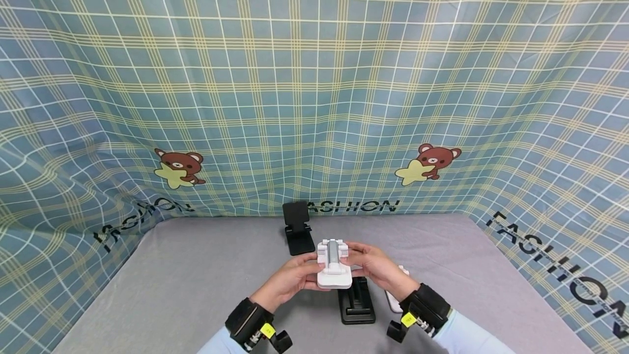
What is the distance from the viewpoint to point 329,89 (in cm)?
46.1

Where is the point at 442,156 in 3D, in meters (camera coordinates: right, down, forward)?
(0.324, -0.057, 0.578)

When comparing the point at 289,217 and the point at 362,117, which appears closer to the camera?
the point at 362,117

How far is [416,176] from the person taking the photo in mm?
627

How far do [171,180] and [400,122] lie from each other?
1.889ft

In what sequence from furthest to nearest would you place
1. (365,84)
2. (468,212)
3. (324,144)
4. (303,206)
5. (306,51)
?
(468,212) → (303,206) → (324,144) → (365,84) → (306,51)

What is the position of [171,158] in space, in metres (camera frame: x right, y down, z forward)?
(-0.326, -0.046, 0.529)

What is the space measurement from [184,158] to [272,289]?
1.212ft

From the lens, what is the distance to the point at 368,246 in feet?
1.555

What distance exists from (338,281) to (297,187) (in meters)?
0.308

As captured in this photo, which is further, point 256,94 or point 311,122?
point 311,122

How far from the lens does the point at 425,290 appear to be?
0.375 meters

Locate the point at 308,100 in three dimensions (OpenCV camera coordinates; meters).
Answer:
(-0.009, -0.172, 0.469)

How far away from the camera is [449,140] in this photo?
55.3 cm

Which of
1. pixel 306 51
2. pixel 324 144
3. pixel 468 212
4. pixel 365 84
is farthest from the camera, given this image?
pixel 468 212

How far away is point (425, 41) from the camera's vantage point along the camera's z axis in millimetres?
417

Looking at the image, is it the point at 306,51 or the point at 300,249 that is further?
the point at 300,249

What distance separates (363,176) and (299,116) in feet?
0.831

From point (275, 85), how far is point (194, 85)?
0.490ft

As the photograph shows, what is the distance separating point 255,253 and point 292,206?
0.575ft

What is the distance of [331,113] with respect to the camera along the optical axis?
50.8 centimetres

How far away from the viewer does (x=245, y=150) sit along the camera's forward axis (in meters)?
0.535

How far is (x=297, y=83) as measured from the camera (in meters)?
0.443
